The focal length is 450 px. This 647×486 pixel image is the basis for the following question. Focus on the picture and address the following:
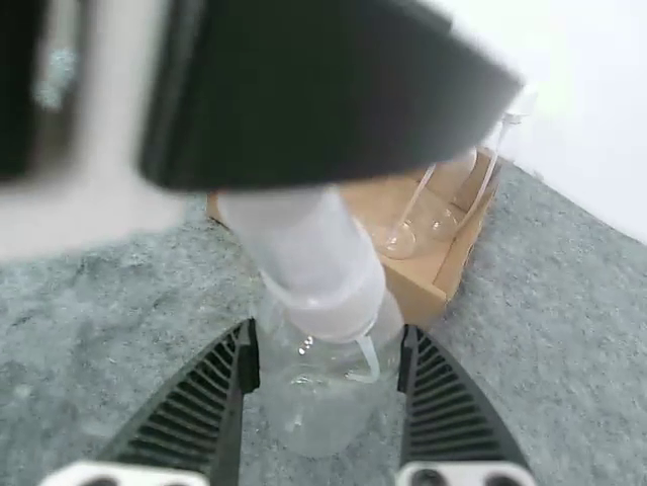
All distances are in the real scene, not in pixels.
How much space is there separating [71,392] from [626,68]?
1.453ft

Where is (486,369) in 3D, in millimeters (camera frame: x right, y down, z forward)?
(96, 78, 285)

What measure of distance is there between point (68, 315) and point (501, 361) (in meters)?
0.252

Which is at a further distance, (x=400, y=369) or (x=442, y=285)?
(x=442, y=285)

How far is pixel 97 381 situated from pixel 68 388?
0.48 inches

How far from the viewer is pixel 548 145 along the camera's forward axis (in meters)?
0.430

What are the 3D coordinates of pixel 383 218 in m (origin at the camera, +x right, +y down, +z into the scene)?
(0.038, -0.019, 0.338)

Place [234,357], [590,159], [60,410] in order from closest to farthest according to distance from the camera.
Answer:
[234,357]
[60,410]
[590,159]

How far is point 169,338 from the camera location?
0.781 ft

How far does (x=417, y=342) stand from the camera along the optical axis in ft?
0.408

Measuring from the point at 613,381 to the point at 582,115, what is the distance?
228mm

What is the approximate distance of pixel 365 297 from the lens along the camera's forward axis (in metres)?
0.103

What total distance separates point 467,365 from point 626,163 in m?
0.255

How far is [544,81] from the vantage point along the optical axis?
406 millimetres

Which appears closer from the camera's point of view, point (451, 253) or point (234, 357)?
point (234, 357)

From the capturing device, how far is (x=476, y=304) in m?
0.317

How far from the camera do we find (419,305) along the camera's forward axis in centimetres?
25.2

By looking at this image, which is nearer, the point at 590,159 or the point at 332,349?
the point at 332,349

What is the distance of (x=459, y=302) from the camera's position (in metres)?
0.314

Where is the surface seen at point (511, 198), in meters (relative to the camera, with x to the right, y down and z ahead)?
(0.159, -0.040, 0.409)

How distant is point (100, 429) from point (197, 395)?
0.135 metres

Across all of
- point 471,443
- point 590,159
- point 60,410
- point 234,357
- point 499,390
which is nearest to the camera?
point 471,443

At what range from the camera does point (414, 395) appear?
10.5 cm
